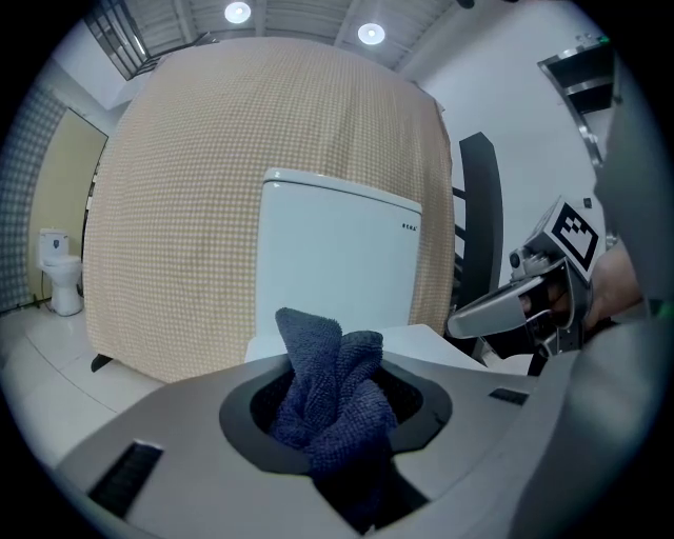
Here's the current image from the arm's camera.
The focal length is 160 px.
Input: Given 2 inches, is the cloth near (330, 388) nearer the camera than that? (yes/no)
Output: No.
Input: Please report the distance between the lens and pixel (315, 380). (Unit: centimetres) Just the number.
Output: 7.6
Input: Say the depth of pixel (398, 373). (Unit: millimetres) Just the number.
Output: 69
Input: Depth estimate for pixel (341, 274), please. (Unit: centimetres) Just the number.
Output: 28.3
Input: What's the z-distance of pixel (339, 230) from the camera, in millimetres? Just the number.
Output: 282
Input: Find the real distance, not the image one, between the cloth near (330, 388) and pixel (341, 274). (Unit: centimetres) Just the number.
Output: 21.6
